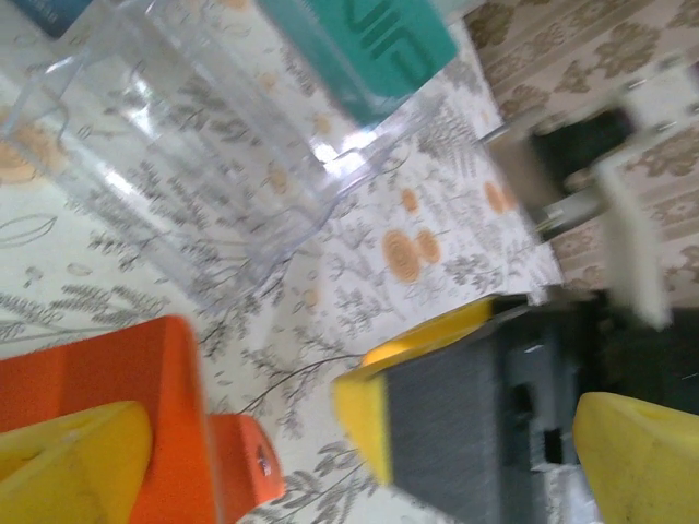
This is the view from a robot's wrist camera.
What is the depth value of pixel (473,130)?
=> Approximately 49.2cm
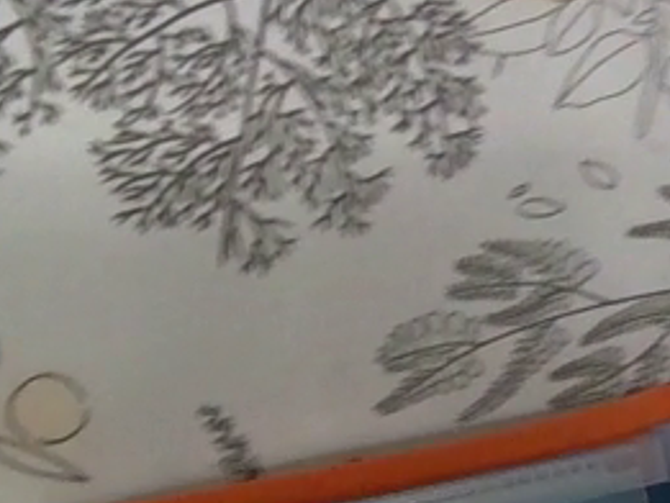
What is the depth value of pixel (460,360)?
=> Approximately 12.1cm
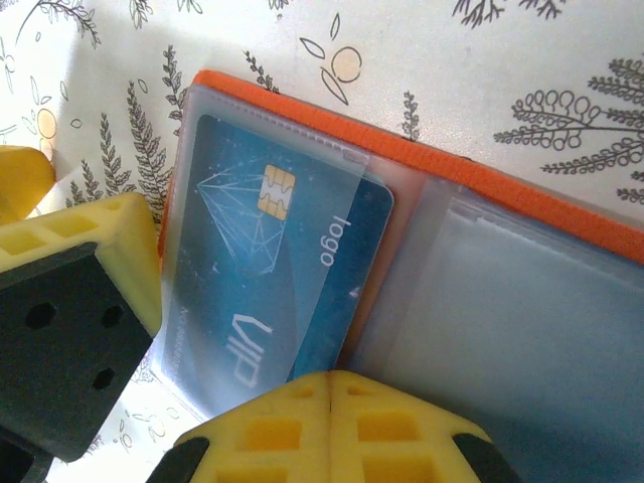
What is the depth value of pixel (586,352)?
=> Approximately 7.3cm
